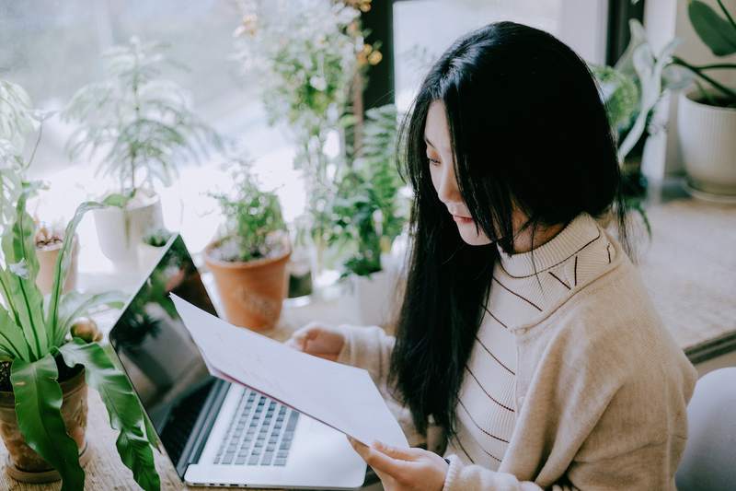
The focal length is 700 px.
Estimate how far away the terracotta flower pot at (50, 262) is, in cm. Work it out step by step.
Opposite edges: (49, 241), (49, 293)
Physical size ≈ 8.9 cm
Size in pixels = 293 − 241 = 52 px
Distance = focal length × physical size ÷ size in pixels = 700 × 8.9 ÷ 52 = 119.8 cm
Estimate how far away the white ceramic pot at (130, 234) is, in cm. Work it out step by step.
Opposite edges: (136, 194), (136, 267)
Physical size ≈ 13.6 cm
Size in pixels = 267 − 194 = 73 px
Distance = focal length × physical size ÷ size in pixels = 700 × 13.6 ÷ 73 = 130.4 cm
